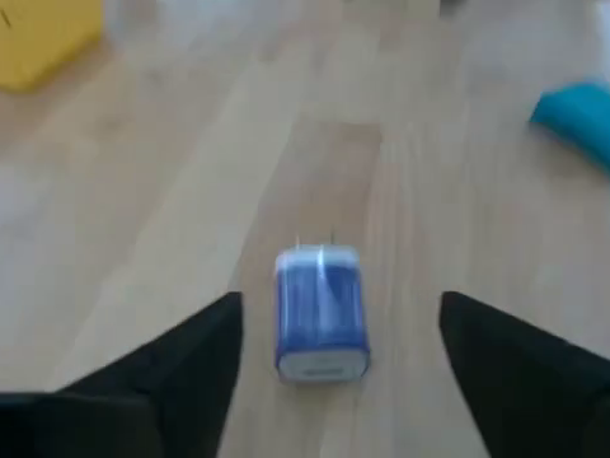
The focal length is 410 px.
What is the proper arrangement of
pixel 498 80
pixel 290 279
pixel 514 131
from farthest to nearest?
pixel 498 80, pixel 514 131, pixel 290 279

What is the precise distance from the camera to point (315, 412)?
13.0 centimetres

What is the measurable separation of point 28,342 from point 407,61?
10.17 inches

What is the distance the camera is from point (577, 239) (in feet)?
0.58

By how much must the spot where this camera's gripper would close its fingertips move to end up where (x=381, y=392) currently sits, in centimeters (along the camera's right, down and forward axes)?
(1.6, 3.3, 2.5)

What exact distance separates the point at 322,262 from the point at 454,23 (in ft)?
0.87

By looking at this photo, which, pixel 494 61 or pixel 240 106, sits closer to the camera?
pixel 240 106

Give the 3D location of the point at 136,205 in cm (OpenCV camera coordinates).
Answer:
(-7.7, -1.1, 18.8)

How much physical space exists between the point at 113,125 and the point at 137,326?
0.428ft

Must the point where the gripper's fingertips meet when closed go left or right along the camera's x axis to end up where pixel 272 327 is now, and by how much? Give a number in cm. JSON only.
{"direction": "left", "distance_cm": 2.1}

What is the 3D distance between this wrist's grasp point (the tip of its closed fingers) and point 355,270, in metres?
0.02

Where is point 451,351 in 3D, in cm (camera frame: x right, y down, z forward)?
(3.6, 3.0, 10.0)

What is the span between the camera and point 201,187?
7.72 inches

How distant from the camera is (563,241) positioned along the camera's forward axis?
0.17 meters

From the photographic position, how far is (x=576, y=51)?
0.924 feet

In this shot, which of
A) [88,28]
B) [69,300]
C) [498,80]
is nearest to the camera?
[69,300]

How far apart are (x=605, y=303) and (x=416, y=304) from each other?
7.2 centimetres

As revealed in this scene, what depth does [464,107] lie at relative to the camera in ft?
0.78

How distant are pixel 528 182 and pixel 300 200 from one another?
0.11 m

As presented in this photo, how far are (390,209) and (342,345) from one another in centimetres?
8.7

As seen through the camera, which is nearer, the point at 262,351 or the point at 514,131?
the point at 262,351

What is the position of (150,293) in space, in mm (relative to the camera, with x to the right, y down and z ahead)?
(-60, 25, 158)

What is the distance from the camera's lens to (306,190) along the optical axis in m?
0.20

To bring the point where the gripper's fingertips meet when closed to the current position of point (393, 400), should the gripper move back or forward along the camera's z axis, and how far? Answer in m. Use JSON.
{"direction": "forward", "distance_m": 0.023}

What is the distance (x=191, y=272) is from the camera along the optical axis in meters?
0.17

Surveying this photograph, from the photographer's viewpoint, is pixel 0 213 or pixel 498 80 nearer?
pixel 0 213

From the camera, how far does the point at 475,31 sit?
0.30m
